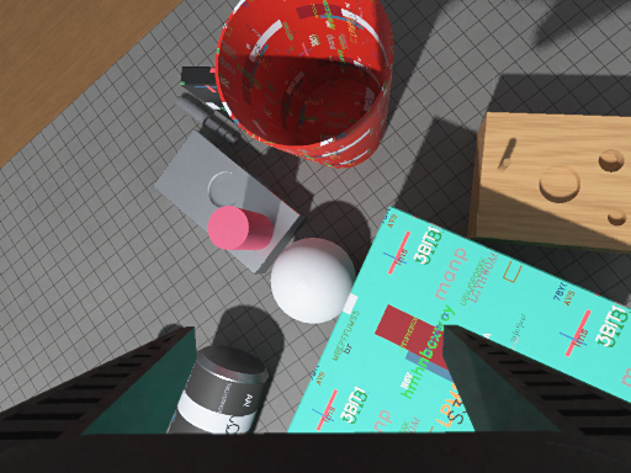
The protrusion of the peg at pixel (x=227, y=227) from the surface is 4.7 centimeters.
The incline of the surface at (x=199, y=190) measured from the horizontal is 0°.
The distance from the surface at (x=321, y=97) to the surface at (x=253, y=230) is 11.7 centimeters.
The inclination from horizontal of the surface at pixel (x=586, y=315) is 0°.
